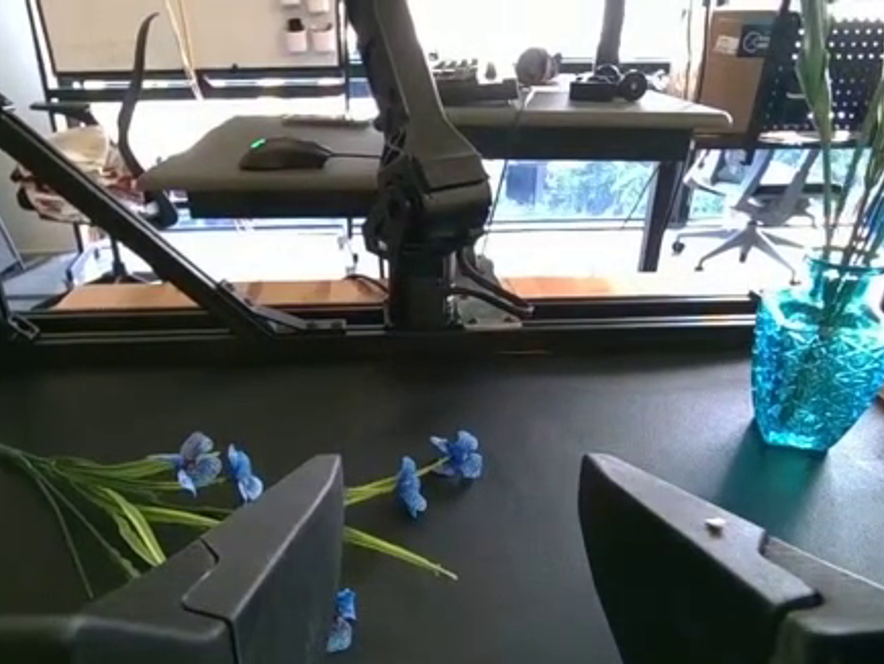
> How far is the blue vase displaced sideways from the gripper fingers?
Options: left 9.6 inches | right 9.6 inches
right 9.6 inches
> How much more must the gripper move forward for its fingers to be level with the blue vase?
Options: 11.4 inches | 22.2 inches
11.4 inches
